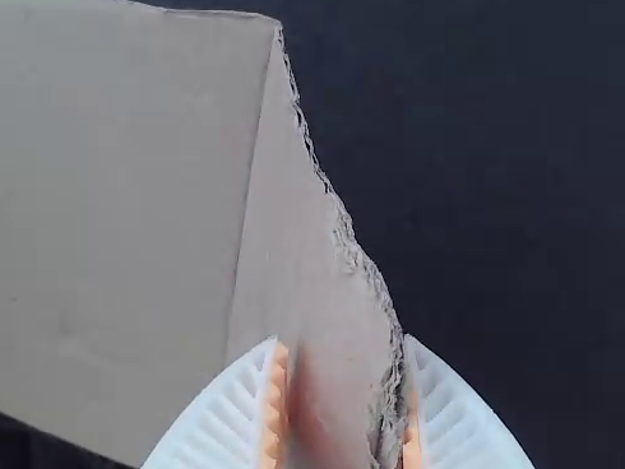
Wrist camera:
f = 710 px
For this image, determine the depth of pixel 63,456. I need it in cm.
25.1cm
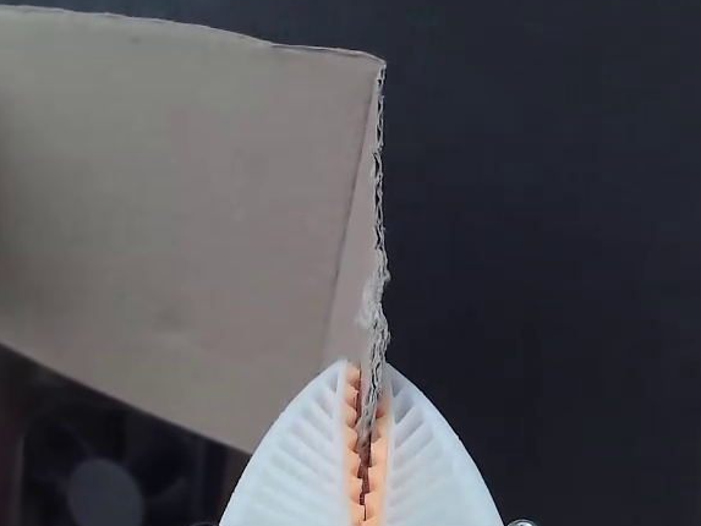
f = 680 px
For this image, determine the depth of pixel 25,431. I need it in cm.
30.1cm
